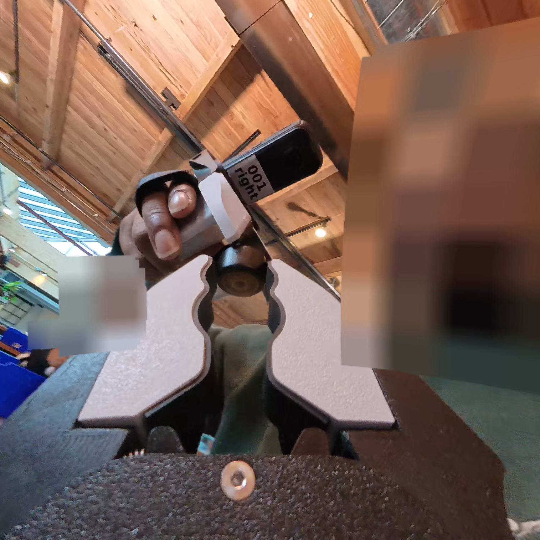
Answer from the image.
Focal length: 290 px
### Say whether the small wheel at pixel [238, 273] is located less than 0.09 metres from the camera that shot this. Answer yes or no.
no

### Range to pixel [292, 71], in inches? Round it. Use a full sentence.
The depth of pixel [292, 71] is 62 inches.

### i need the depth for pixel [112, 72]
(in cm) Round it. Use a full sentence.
In camera coordinates, pixel [112, 72] has a depth of 298 centimetres.

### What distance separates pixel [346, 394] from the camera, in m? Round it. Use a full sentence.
Pixel [346, 394] has a depth from the camera of 0.07 metres.

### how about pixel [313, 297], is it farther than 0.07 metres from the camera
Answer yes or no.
yes

